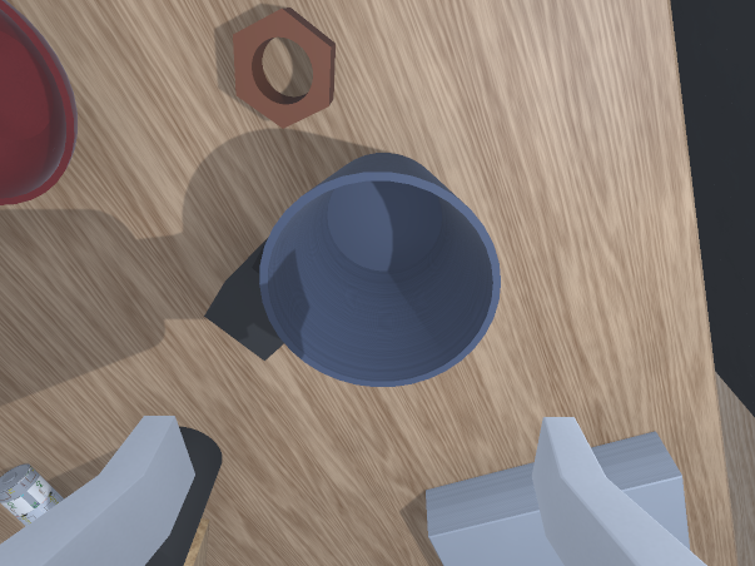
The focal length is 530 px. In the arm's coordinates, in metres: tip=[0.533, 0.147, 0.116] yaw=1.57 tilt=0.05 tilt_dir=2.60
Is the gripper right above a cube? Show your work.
Cube: pixel (246, 309)
Going straight down, the gripper lands at: (380, 198)
Offset right in the picture ≈ -0.066 m
Offset up in the picture ≈ -0.043 m
Picture right, in the arm's axes = (cos(yaw), sin(yaw)) = (cos(1.57), sin(1.57)) = (0.001, 1.000)
Picture up, in the arm's axes = (-sin(yaw), cos(yaw)) = (-1.000, 0.001)
Move = offset right × picture right + offset up × picture up = -0.066 × (0.001, 1.000) + (-0.043) × (-1.000, 0.001) = (0.043, -0.066) m
New position = tip + move = (0.533, 0.147) + (0.043, -0.066) = (0.576, 0.081) m
Distance to move = √(0.043² + (-0.066)²) = 0.079 m
Lined up (within 0.02 m)? 0.079 ≥ 0.02, so no
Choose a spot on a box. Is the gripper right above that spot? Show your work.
Box: pixel (513, 544)
Going straight down, the gripper lands at: (380, 198)
Offset right in the picture ≈ 0.082 m
Offset up in the picture ≈ -0.221 m
Picture right, in the arm's axes = (cos(yaw), sin(yaw)) = (cos(1.57), sin(1.57)) = (0.001, 1.000)
Picture up, in the arm's axes = (-sin(yaw), cos(yaw)) = (-1.000, 0.001)
Move = offset right × picture right + offset up × picture up = 0.082 × (0.001, 1.000) + (-0.221) × (-1.000, 0.001) = (0.221, 0.082) m
New position = tip + move = (0.533, 0.147) + (0.221, 0.082) = (0.754, 0.229) m
Distance to move = √(0.221² + 0.082²) = 0.236 m
Lined up (within 0.02 m)? 0.236 ≥ 0.02, so no
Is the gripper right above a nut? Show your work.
Nut: pixel (256, 77)
Going straight down, the gripper lands at: (380, 198)
Offset right in the picture ≈ -0.050 m
Offset up in the picture ≈ 0.056 m
Picture right, in the arm's axes = (cos(yaw), sin(yaw)) = (cos(1.57), sin(1.57)) = (0.001, 1.000)
Picture up, in the arm's axes = (-sin(yaw), cos(yaw)) = (-1.000, 0.001)
Move = offset right × picture right + offset up × picture up = -0.050 × (0.001, 1.000) + 0.056 × (-1.000, 0.001) = (-0.056, -0.050) m
New position = tip + move = (0.533, 0.147) + (-0.056, -0.050) = (0.477, 0.097) m
Distance to move = √((-0.056)² + (-0.050)²) = 0.075 m
Lined up (within 0.02 m)? 0.075 ≥ 0.02, so no
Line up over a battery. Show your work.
Battery: pixel (25, 493)
Going straight down, the gripper lands at: (380, 198)
Offset right in the picture ≈ -0.236 m
Offset up in the picture ≈ -0.187 m
Picture right, in the arm's axes = (cos(yaw), sin(yaw)) = (cos(1.57), sin(1.57)) = (0.001, 1.000)
Picture up, in the arm's axes = (-sin(yaw), cos(yaw)) = (-1.000, 0.001)
Move = offset right × picture right + offset up × picture up = -0.236 × (0.001, 1.000) + (-0.187) × (-1.000, 0.001) = (0.187, -0.236) m
New position = tip + move = (0.533, 0.147) + (0.187, -0.236) = (0.720, -0.089) m
Distance to move = √(0.187² + (-0.236)²) = 0.301 m
Lined up to begin with (within 0.02 m)? 0.301 ≥ 0.02, so no
